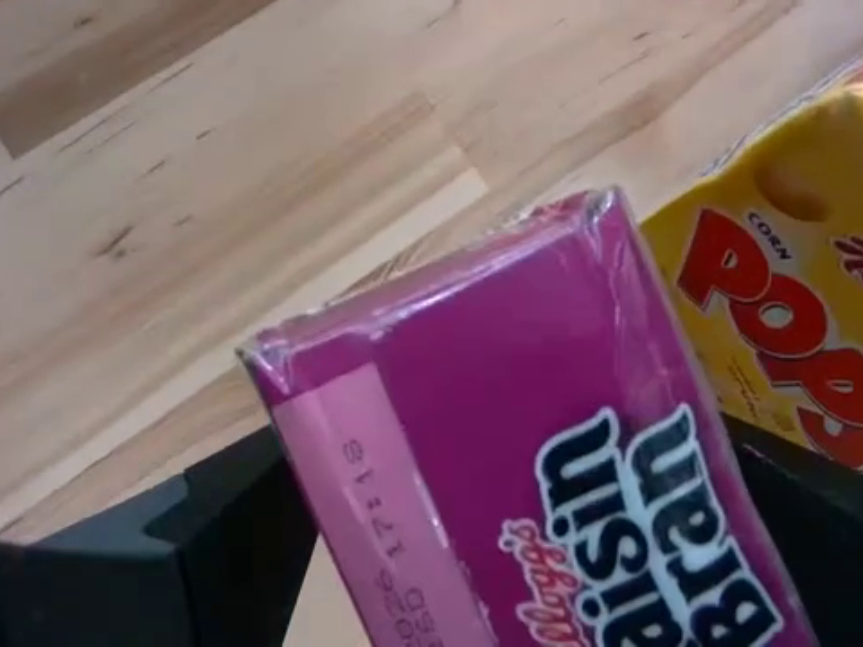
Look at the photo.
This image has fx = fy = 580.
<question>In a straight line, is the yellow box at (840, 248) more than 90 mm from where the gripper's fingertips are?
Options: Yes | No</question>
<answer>No</answer>
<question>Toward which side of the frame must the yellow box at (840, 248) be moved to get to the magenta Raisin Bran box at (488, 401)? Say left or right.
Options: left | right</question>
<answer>left</answer>
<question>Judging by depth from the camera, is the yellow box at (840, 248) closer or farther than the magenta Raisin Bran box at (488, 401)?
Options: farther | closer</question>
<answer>farther</answer>
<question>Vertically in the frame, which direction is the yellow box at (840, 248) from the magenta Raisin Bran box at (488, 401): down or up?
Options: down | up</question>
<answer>up</answer>
